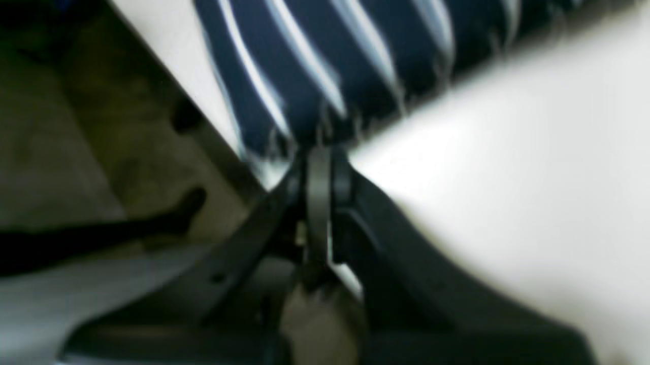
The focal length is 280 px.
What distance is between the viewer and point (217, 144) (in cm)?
113.4

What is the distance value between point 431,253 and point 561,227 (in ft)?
0.322

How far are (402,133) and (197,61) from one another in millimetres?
181

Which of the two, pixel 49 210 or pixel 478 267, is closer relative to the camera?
pixel 478 267

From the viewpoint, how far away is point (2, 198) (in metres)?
1.106

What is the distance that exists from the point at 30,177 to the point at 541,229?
1.803 meters

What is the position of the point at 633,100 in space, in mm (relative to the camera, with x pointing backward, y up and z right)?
(-114, 35, 128)

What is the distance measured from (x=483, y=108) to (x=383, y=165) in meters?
0.056

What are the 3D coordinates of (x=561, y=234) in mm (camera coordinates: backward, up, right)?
(-123, -23, 105)

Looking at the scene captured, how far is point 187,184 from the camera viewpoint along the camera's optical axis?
47.10 inches

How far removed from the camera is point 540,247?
0.414 ft

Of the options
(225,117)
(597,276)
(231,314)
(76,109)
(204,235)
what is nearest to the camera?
(231,314)

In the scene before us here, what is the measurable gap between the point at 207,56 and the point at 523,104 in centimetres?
21.7

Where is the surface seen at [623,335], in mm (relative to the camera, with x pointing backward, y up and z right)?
(-114, -64, 125)

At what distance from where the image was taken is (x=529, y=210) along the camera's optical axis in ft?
0.419

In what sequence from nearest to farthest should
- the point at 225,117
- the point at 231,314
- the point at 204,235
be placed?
the point at 231,314 → the point at 225,117 → the point at 204,235

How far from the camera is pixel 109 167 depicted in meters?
1.442

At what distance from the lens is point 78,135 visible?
1.529 meters

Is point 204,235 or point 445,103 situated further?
point 204,235

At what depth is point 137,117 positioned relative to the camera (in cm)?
136.1

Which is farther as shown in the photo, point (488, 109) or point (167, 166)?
point (167, 166)

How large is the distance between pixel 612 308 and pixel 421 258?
0.382ft

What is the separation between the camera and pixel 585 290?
0.119 meters
